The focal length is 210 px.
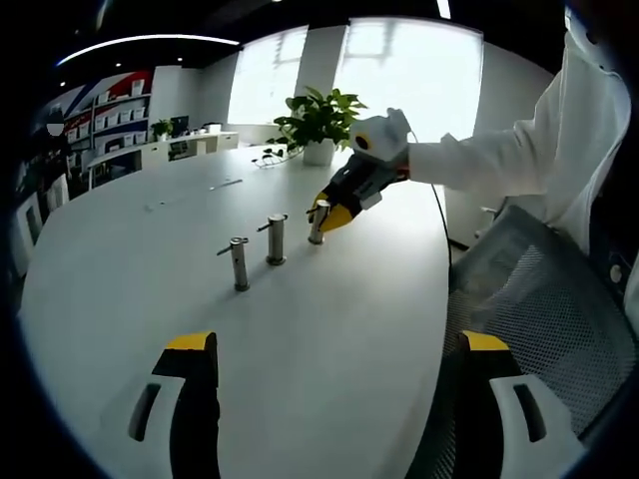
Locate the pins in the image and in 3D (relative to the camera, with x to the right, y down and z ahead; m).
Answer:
(275, 239), at (-0.071, -0.005, 0.254)

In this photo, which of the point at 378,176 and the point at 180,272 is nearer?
the point at 180,272

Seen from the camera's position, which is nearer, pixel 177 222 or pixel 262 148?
pixel 177 222

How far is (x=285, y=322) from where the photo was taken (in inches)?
7.80

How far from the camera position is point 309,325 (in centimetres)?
20.0

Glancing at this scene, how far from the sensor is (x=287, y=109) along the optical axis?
2731 millimetres

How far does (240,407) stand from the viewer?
11.5 cm

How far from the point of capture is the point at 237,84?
2.937 metres

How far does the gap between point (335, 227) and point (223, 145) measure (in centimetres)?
321.8

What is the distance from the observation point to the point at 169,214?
336 millimetres

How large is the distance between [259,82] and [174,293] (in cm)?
400.1

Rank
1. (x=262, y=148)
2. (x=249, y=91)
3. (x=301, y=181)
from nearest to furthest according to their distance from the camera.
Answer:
(x=301, y=181)
(x=262, y=148)
(x=249, y=91)

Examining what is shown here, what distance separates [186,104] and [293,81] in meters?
3.215

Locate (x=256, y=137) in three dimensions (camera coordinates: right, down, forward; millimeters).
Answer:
(-1342, -1859, 3184)

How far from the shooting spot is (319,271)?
27.6cm

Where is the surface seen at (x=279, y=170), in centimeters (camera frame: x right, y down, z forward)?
(-19.5, -26.6, 71.5)

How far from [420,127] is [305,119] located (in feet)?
6.044

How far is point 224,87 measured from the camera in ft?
10.076
